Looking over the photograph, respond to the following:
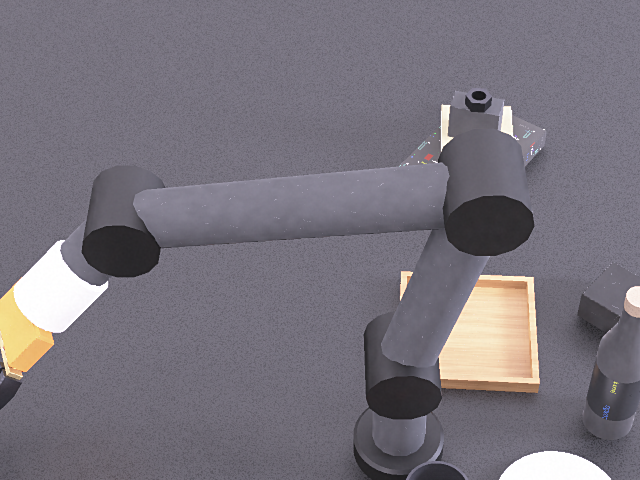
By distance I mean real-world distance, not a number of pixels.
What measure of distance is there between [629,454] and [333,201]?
1.770 feet

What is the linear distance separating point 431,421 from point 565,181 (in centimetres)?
49.2

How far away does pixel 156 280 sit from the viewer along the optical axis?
163.1cm

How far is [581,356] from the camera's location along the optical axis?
152.9 centimetres

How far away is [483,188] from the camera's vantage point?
3.501 ft

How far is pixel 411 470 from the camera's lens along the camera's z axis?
1.382 metres

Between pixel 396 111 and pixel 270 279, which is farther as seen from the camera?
pixel 396 111

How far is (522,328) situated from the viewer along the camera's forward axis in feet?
5.111

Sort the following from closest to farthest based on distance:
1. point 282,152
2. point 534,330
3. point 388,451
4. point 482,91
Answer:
point 388,451 < point 534,330 < point 482,91 < point 282,152

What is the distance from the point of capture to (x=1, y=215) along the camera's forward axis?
1.720m

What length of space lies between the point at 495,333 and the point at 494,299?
0.188 feet

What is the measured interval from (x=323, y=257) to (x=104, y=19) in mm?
659

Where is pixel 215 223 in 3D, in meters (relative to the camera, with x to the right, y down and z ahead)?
(-0.104, -0.016, 1.199)

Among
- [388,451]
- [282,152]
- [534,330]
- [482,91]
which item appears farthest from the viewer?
[282,152]

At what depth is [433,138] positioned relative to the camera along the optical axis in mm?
1768

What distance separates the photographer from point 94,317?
1.589 m

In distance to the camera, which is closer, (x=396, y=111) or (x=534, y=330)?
(x=534, y=330)

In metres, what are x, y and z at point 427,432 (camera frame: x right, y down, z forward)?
(0.126, 0.227, 1.415)

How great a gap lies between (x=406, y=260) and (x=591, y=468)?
0.395 metres

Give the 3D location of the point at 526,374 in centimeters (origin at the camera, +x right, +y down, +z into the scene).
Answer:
(25.9, 16.9, 150.8)

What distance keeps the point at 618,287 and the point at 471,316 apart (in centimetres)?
19.2

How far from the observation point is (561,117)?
72.37 inches

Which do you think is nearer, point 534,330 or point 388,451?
point 388,451
